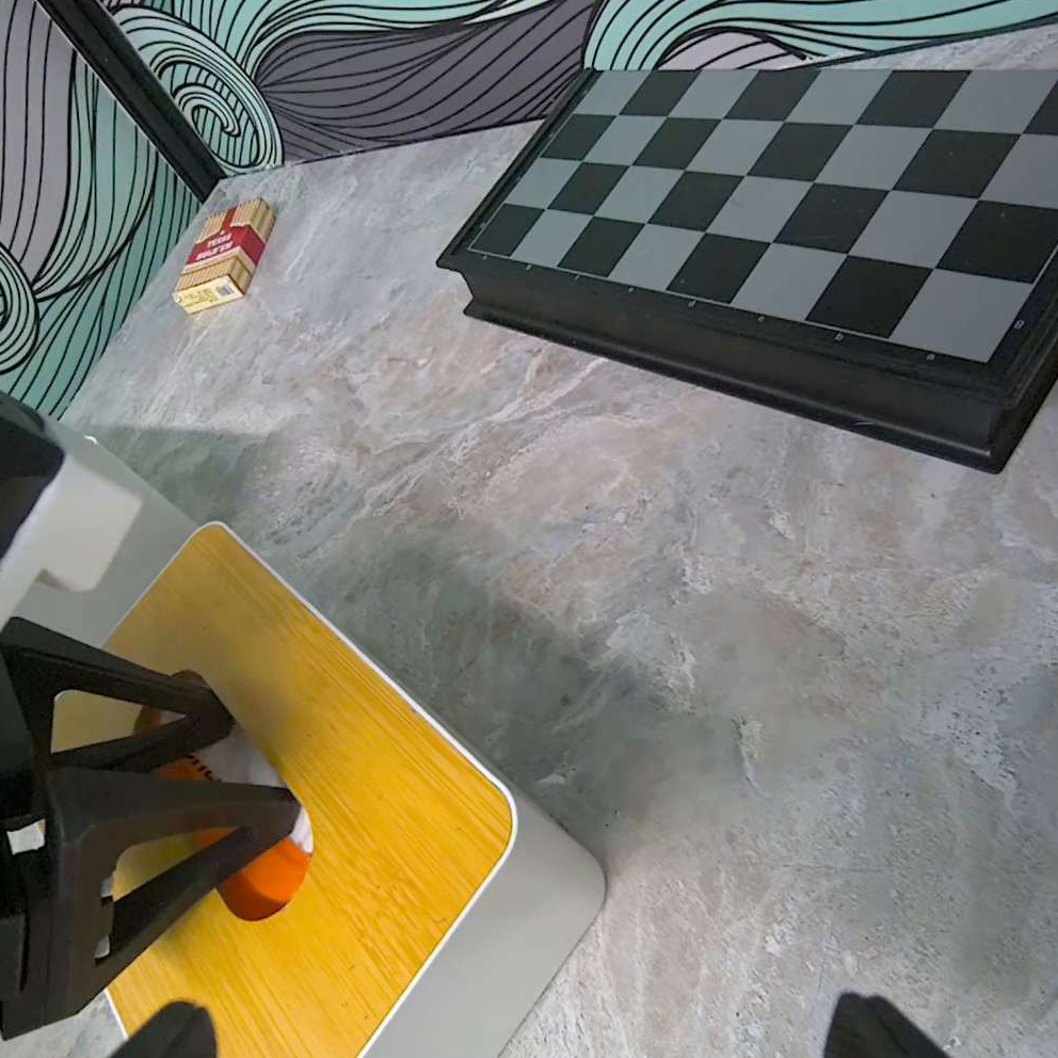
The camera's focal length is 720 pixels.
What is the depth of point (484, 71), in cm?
53.5
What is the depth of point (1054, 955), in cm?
21.1
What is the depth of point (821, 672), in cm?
27.0
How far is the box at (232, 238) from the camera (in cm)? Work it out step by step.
Real span ~ 10.4 cm
Edge pixels: (203, 309), (248, 200)
Apparent span = sqrt((248 - 203)**2 + (309 - 200)**2) = 118 px
Depth = focal length * real span / apparent span = 720 * 10.4 / 118 = 63.5 cm
